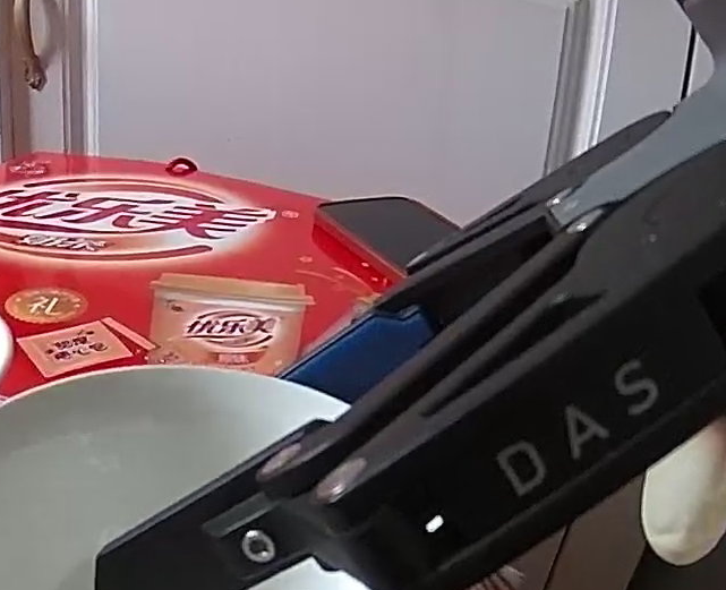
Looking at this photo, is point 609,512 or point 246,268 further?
point 609,512

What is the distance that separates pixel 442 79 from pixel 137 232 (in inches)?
11.29

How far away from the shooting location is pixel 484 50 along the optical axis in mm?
633

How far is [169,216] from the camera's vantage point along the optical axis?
519mm

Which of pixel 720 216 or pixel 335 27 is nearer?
pixel 720 216

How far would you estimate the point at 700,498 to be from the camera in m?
0.14

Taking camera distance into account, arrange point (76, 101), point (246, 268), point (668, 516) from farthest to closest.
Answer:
1. point (76, 101)
2. point (246, 268)
3. point (668, 516)

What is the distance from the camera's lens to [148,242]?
475mm

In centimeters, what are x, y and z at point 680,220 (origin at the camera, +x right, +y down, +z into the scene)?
(4.1, -1.1, 10.4)

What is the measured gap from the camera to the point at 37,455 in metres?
0.18

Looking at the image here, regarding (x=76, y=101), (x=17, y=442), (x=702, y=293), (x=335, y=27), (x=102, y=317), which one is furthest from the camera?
(x=76, y=101)

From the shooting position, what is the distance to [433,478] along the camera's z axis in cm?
9.5

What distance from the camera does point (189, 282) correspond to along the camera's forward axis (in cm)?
43.6

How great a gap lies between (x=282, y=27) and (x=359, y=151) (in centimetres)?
11.8

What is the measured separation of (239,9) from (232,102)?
0.08 meters

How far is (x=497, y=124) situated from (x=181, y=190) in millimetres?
252

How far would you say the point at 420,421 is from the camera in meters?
0.10

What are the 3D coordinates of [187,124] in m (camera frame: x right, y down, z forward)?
(-0.147, -0.151, 0.715)

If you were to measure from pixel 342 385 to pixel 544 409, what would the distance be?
12.1 cm

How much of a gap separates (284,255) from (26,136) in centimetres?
40.6

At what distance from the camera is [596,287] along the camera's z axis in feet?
0.33

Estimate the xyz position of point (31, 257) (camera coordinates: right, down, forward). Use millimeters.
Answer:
(-178, -24, 434)

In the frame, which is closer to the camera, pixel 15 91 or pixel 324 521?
pixel 324 521
